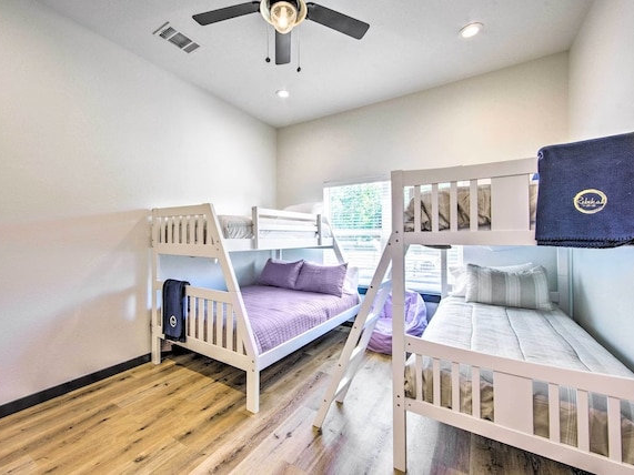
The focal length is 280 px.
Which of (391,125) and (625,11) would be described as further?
(391,125)

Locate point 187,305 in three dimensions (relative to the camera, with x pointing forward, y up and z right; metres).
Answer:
(2.31, -0.58, -1.10)

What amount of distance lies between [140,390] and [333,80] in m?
3.26

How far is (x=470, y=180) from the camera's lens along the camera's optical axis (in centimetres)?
125

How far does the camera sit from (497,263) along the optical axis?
9.48 ft

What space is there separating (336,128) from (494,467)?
11.4 ft

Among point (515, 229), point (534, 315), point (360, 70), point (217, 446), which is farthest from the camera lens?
point (360, 70)

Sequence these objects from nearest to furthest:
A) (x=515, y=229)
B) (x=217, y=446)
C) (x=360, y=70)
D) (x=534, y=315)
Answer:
(x=515, y=229)
(x=217, y=446)
(x=534, y=315)
(x=360, y=70)

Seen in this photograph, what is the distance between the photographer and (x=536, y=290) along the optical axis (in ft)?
8.00

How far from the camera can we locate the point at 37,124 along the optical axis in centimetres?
185

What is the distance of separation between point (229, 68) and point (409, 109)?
1.98m

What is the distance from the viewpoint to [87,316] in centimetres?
209

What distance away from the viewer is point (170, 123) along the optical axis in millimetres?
2690

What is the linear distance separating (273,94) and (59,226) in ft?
7.89

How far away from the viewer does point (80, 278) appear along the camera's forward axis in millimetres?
2058

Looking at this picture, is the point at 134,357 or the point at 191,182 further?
the point at 191,182

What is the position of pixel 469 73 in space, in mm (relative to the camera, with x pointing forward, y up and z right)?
(2866, 1632, 1506)

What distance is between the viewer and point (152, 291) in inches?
98.5

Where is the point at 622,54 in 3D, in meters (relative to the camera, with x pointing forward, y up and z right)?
(1.69, 1.05, 1.74)

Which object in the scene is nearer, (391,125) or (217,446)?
(217,446)

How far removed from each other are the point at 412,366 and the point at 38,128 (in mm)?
2837

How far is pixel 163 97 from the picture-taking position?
104 inches

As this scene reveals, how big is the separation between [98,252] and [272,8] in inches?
84.5
